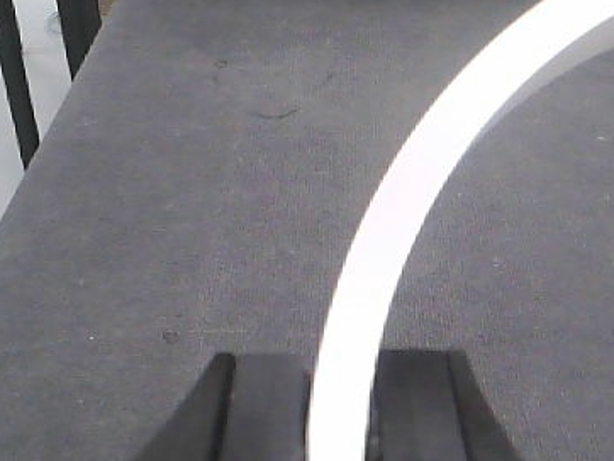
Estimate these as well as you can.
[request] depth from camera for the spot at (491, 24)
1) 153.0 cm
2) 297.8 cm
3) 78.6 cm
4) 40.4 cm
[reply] 3) 78.6 cm
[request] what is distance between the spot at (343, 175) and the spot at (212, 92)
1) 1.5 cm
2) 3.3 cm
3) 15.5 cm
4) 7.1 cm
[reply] 3) 15.5 cm
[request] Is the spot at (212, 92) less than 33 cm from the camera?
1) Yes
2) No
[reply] 2) No
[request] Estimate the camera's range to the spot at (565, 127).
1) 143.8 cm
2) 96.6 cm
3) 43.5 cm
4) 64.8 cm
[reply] 4) 64.8 cm
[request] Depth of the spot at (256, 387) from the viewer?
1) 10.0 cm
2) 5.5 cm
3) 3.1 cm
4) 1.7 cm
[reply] 1) 10.0 cm
